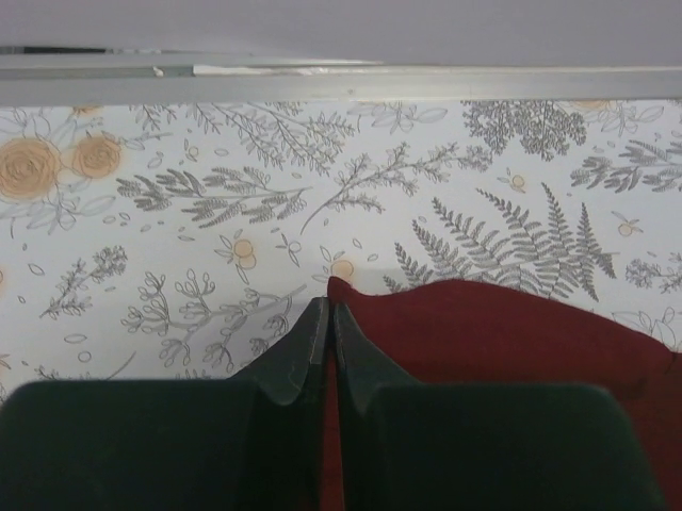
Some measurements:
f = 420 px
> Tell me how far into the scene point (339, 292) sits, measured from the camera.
Around 23.4 cm.
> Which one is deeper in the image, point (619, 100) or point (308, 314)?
Point (619, 100).
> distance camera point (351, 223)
Around 24.7 cm.
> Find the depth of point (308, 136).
Around 25.6 cm.
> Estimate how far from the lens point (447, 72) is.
Around 27.3 cm.
